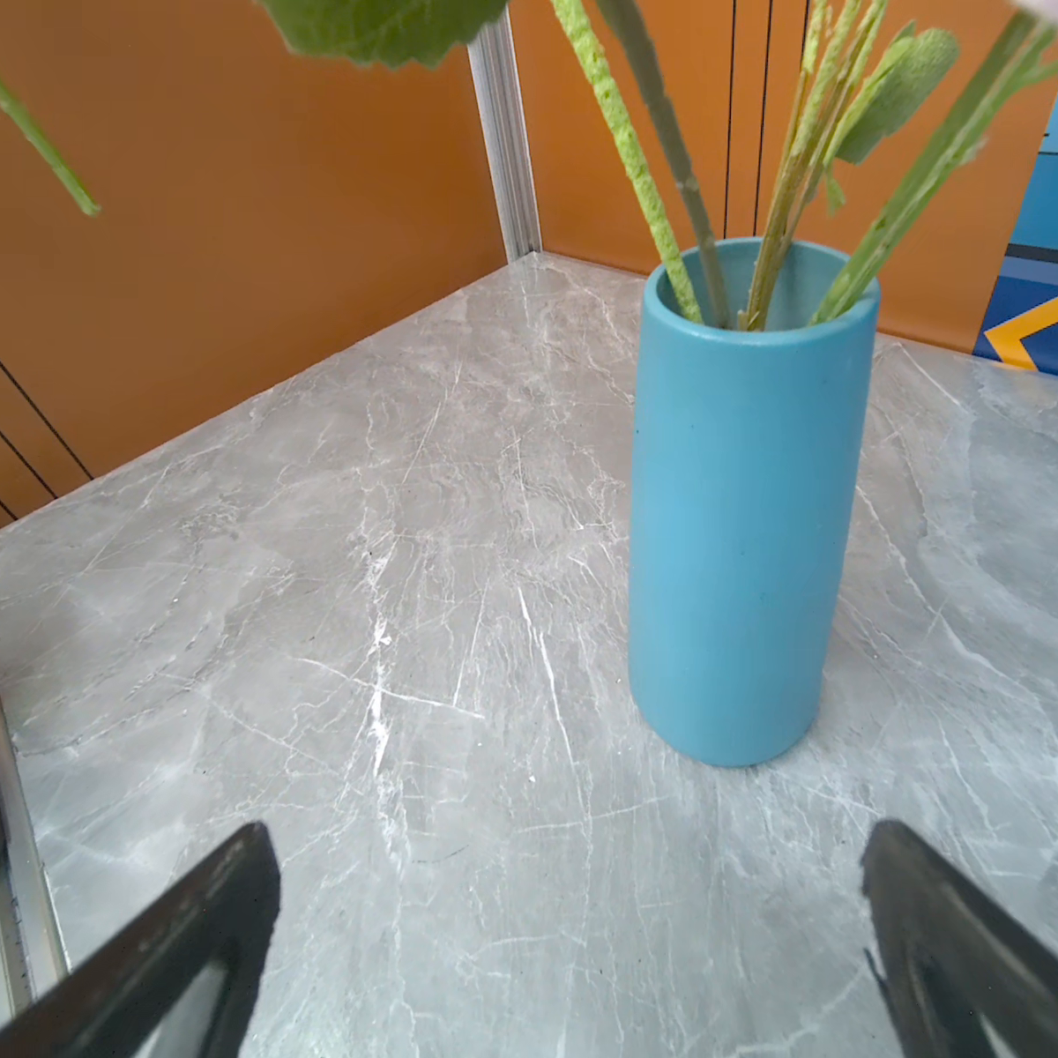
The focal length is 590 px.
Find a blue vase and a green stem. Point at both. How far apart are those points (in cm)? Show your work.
Blue vase: pixel (751, 406), depth ≈ 17.4 cm
Green stem: pixel (687, 295), depth ≈ 20.2 cm
Offset in the image plane ≈ 4.2 cm
Depth offset = 20.2 - 17.4 = 2.8 cm
Distance = √(offset in the image plane² + depth offset²) = √(4.2² + 2.8²) = 5.0 cm
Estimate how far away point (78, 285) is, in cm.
57.2
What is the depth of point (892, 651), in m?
0.333
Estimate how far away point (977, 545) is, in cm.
37.9
